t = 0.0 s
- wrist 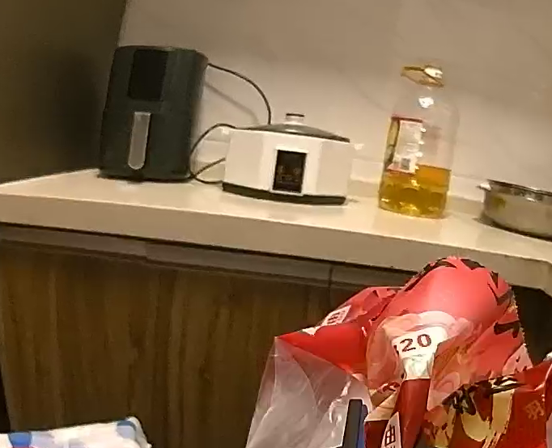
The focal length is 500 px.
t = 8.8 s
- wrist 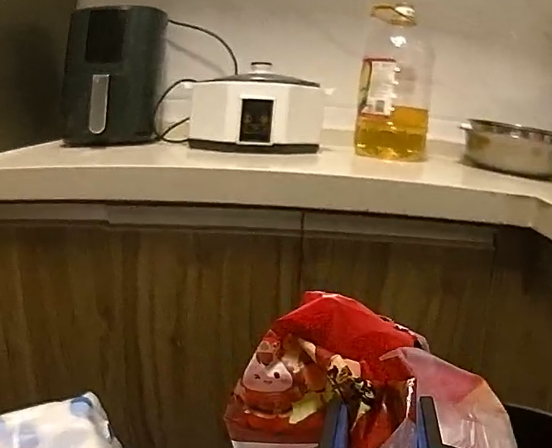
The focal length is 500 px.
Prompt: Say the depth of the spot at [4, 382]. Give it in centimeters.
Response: 78 cm

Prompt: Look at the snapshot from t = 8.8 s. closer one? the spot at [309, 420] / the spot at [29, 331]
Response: the spot at [309, 420]

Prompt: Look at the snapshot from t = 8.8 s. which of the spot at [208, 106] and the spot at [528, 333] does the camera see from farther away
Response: the spot at [208, 106]

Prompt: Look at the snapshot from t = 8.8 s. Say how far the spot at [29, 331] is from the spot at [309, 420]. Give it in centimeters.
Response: 79 cm

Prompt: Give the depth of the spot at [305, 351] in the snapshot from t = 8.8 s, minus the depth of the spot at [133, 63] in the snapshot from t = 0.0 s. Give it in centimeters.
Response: -91 cm

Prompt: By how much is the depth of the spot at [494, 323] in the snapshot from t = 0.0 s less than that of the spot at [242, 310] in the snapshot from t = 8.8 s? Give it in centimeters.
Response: 61 cm

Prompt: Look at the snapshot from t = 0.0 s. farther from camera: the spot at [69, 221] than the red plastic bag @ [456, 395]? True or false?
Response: true

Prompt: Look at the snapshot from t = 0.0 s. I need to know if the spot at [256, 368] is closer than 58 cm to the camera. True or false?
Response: false

